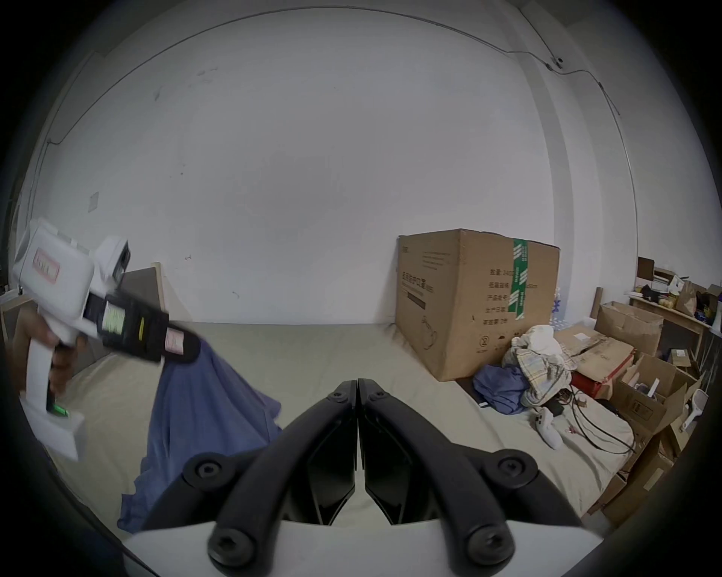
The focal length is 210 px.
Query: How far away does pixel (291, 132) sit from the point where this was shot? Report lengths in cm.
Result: 95.7 cm, roughly.
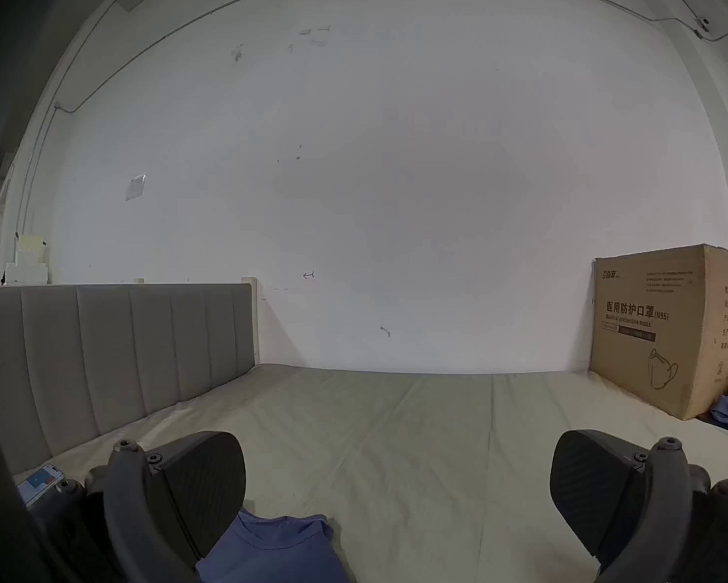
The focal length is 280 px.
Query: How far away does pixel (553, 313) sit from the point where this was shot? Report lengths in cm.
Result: 99.7 cm, roughly.
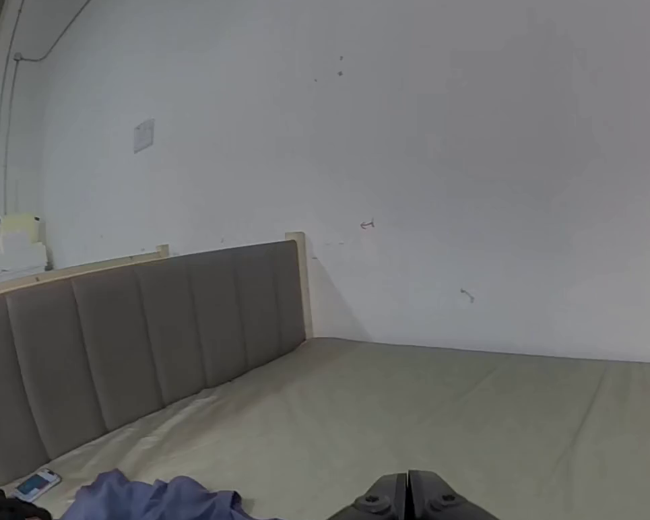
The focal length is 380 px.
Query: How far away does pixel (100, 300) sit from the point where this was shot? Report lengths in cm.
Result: 78.3 cm, roughly.
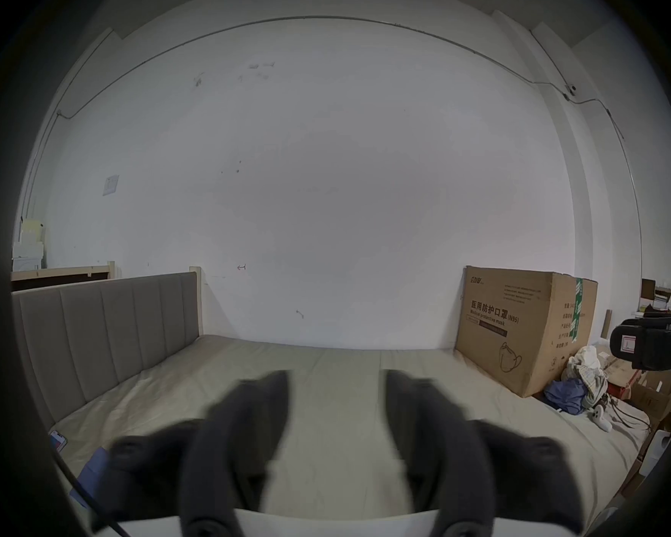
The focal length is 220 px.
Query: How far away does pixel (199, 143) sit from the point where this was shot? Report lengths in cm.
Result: 106.1 cm, roughly.
